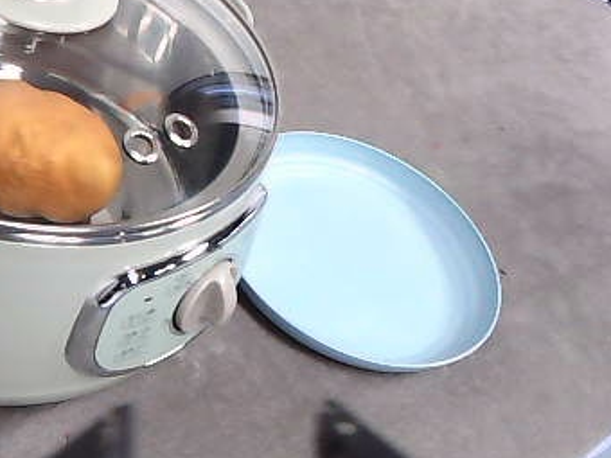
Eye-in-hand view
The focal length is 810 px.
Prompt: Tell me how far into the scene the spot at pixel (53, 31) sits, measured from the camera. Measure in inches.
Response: 12.8 in

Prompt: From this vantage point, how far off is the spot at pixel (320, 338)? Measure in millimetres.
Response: 469 mm

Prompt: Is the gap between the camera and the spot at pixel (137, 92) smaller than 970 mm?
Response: Yep

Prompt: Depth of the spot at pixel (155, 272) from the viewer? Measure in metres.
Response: 0.322 m

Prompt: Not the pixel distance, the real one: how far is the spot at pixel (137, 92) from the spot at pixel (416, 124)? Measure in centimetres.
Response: 31.4 cm

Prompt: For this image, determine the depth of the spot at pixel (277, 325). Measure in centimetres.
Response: 47.6 cm

